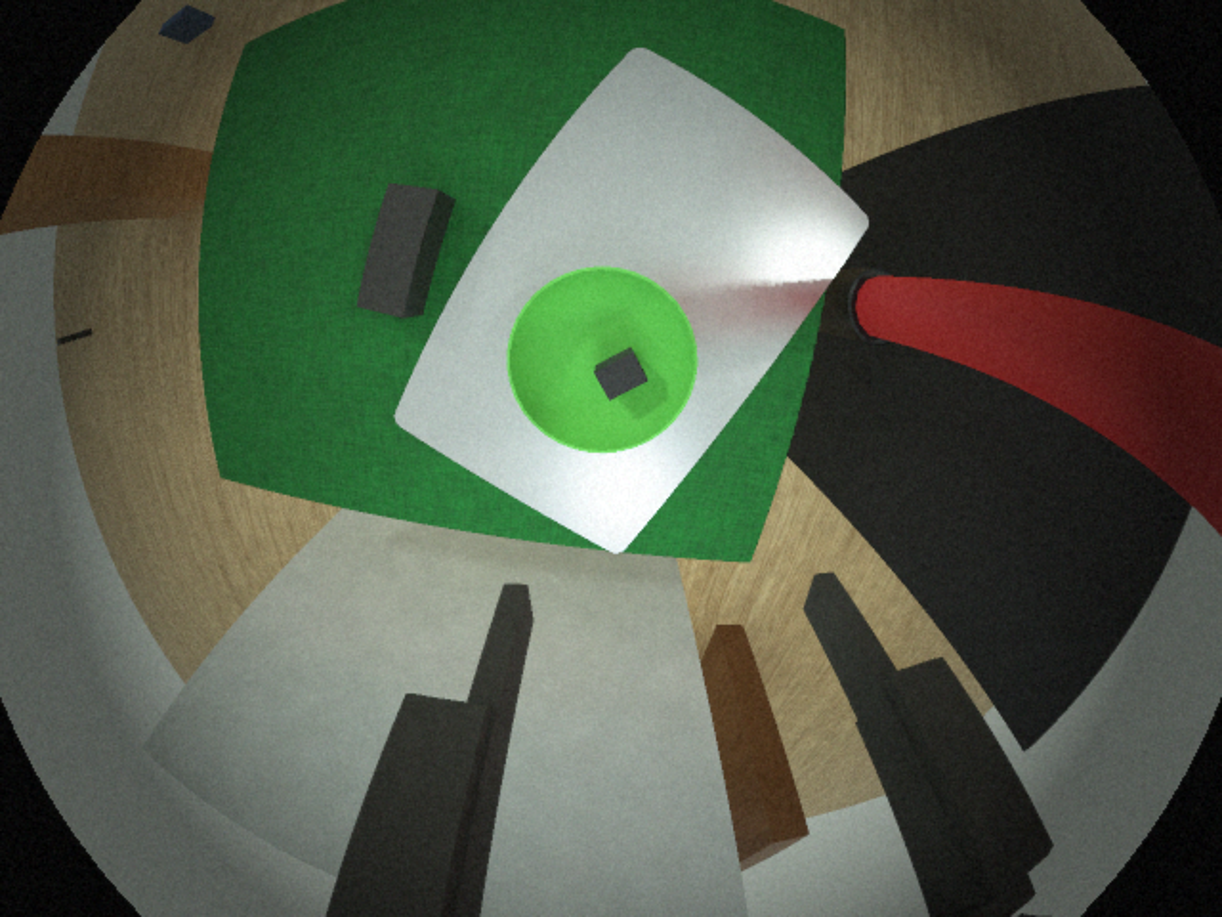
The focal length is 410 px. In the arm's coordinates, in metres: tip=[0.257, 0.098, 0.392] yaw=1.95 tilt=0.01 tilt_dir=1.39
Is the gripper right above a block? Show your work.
Block: at (619, 373)
Spot straight below the gripper: (627, 374)
Error right in the image ≈ -0.008 m
Error up in the image ≈ 0.002 m
Image right, in the arm's axes = (cos(yaw), sin(yaw)) = (cos(1.95), sin(1.95)) = (-0.370, 0.929)
Image up, in the arm's axes = (-sin(yaw), cos(yaw)) = (-0.929, -0.370)
Move = error right × image right + error up × image up = -0.008 × (-0.370, 0.929) + 0.002 × (-0.929, -0.370) = (0.001, -0.008) m
New position = tip + move = (0.257, 0.098) + (0.001, -0.008) = (0.258, 0.090) m
Distance to move = √(0.001² + (-0.008)²) = 0.008 m
Lined up (within 0.02 m)? 0.008 < 0.02, so yes
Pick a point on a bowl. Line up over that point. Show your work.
Bowl: at (589, 337)
Spot straight below the gripper: (627, 374)
Error right in the image ≈ -0.037 m
Error up in the image ≈ 0.031 m
Image right, in the arm's axes = (cos(yaw), sin(yaw)) = (cos(1.95), sin(1.95)) = (-0.370, 0.929)
Image up, in the arm's axes = (-sin(yaw), cos(yaw)) = (-0.929, -0.370)
Move = error right × image right + error up × image up = -0.037 × (-0.370, 0.929) + 0.031 × (-0.929, -0.370) = (-0.015, -0.046) m
New position = tip + move = (0.257, 0.098) + (-0.015, -0.046) = (0.242, 0.052) m
Distance to move = √((-0.015)² + (-0.046)²) = 0.048 m
Lined up before the move (within 0.02 m)? 0.048 ≥ 0.02, so no
